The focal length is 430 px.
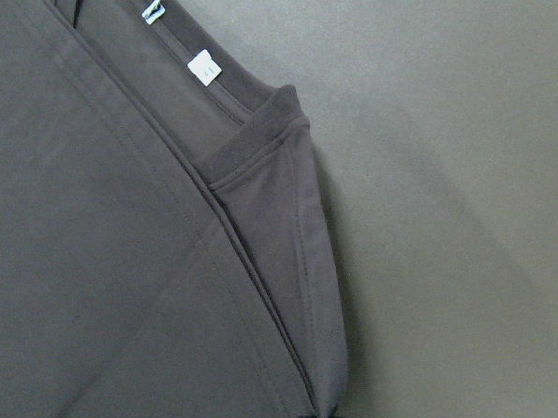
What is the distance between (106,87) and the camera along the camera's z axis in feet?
0.84

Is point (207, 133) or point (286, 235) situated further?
point (207, 133)

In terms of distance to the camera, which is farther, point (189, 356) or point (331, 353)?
point (189, 356)

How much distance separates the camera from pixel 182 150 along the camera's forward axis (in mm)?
239

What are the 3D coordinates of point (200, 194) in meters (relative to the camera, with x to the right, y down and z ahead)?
(-0.042, -0.008, 0.233)

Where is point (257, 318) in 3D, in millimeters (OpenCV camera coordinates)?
(-10, 54, 214)

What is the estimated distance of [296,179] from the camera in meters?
0.21

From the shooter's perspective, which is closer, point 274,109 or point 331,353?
point 331,353

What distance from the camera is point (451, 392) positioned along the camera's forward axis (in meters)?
0.20

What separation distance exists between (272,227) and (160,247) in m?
0.07

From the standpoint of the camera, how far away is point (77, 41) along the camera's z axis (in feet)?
0.86

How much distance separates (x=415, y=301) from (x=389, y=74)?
114mm

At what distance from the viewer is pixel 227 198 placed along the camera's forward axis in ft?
0.75

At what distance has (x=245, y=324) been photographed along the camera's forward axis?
0.22 meters

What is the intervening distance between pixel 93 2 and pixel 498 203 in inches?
10.02

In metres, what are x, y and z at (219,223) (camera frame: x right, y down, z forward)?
(-0.031, 0.007, 0.228)

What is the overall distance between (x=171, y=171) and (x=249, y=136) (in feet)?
0.16

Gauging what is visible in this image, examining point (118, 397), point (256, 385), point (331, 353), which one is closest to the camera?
point (331, 353)

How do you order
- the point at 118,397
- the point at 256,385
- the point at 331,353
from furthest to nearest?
the point at 118,397 > the point at 256,385 > the point at 331,353

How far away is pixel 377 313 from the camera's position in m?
0.21

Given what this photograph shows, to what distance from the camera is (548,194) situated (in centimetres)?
19.8

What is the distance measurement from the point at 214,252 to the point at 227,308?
0.096ft

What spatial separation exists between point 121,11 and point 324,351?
0.22 meters
